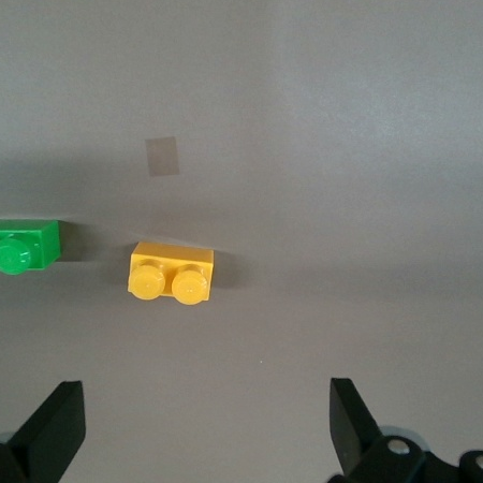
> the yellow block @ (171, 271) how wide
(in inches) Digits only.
1.6
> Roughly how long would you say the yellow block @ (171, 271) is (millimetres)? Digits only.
60
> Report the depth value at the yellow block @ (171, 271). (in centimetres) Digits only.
31.5
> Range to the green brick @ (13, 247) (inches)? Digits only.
11.2
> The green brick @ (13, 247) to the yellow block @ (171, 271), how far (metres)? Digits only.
0.110
